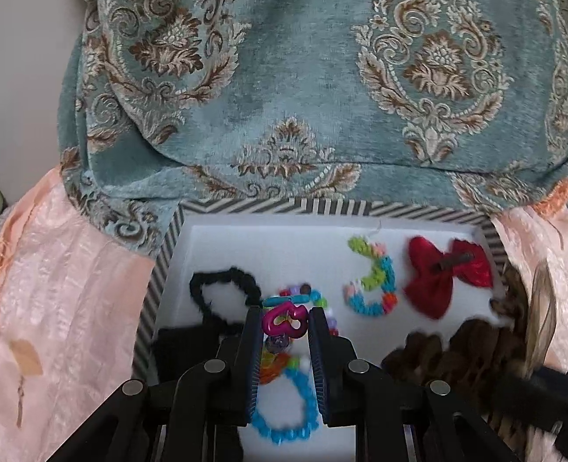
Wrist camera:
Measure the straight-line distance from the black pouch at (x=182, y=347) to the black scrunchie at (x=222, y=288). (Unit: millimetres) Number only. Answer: 67
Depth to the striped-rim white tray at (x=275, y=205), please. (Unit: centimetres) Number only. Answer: 24.7
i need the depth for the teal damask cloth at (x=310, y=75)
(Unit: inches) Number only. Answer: 9.8
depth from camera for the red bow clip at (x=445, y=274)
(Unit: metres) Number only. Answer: 0.219
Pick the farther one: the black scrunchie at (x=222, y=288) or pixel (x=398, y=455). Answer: black scrunchie at (x=222, y=288)
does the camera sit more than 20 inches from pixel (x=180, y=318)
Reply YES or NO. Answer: NO
